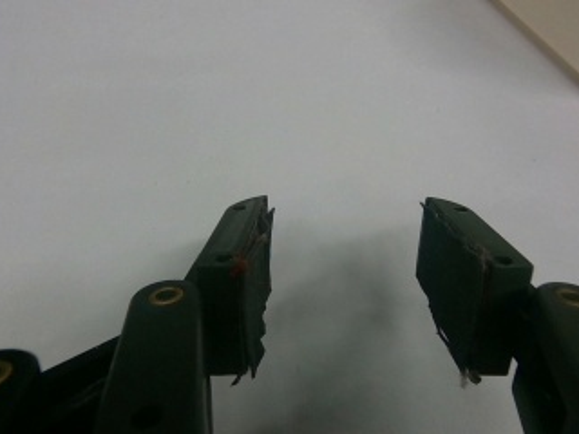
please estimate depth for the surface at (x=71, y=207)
6.1 in.

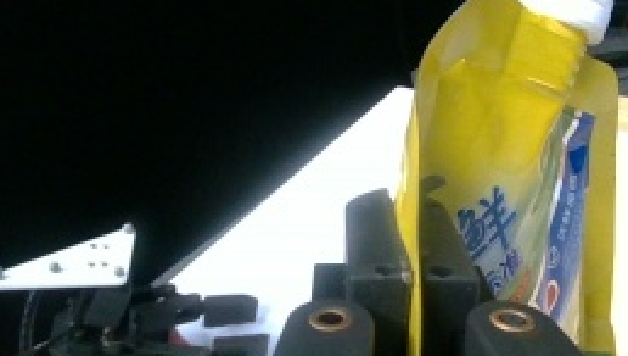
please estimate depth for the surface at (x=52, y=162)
41.7 in.

